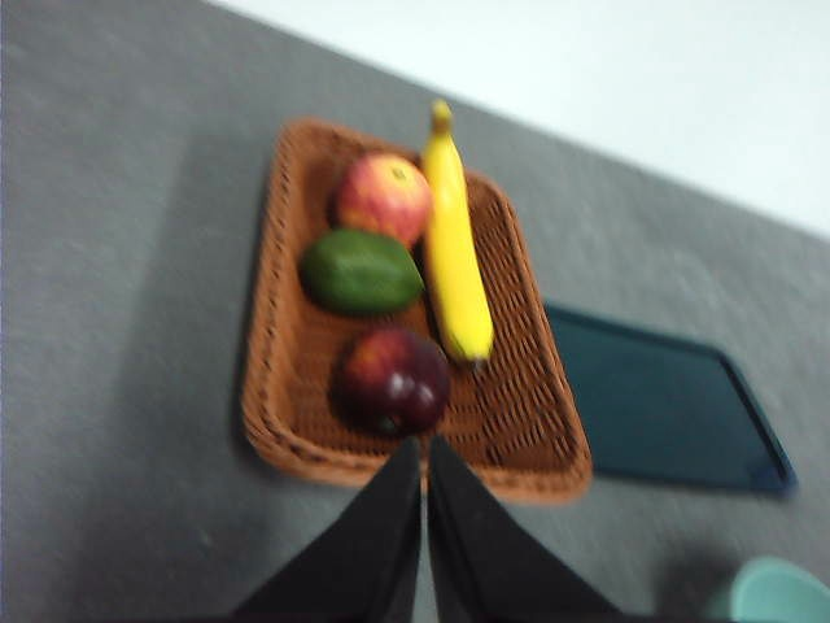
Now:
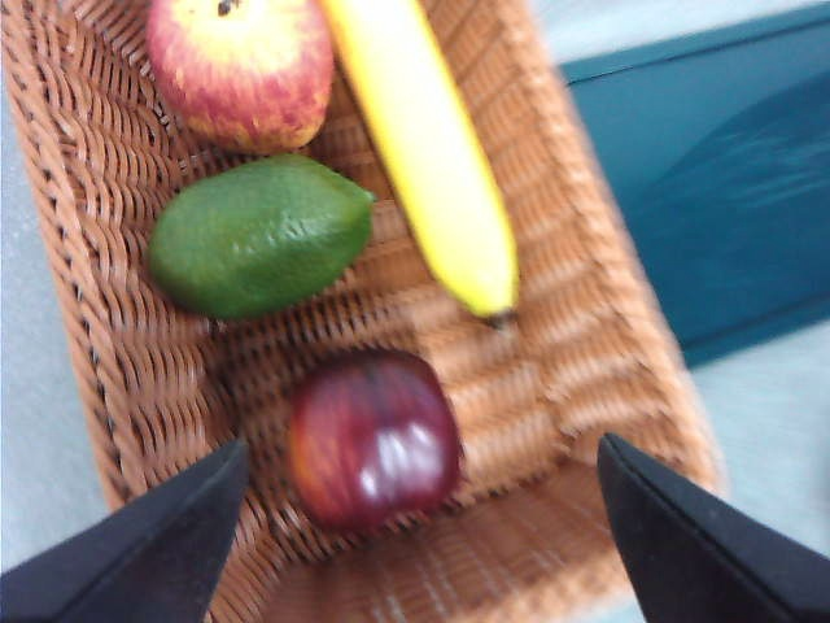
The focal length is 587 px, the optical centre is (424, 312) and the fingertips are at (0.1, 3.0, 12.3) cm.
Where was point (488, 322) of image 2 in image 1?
[468, 365]
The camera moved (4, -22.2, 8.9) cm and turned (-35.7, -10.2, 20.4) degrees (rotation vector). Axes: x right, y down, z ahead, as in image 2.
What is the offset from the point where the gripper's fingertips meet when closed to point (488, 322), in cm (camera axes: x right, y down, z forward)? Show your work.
Same point in image 1: (468, 365)
Lens distortion: small
With the camera's turn undone = (468, 365) rotated by (35.7, 10.2, -20.4) degrees = (537, -78)
Disparity in y = -78 - 322 = -400 px
Pixels from centre = -78 - 312 = -390 px
Depth = (focal length * move down - pixels from centre * move ahead) / disparity = (587 * (-22.2) - (-390) * 8.9) / (-400) = (-13031.4 - (-3471)) / (-400) = -9560.4 / (-400) = 23.9 cm
Right of the camera = (x - centre x) * depth / focal length = (488 - 424) * 23.9 / 587 = 2.6 cm
Down from the camera = (y - centre y) * depth / focal length = (322 - 312) * 23.9 / 587 = 0.4 cm
From the fingertips = (right, down, depth) - fingertips = (2.6, 0.4, 23.9) - (0.1, 3.0, 12.3) = (2.5, -2.6, 11.6) cm
Would the fingertips close on that exact spot? no
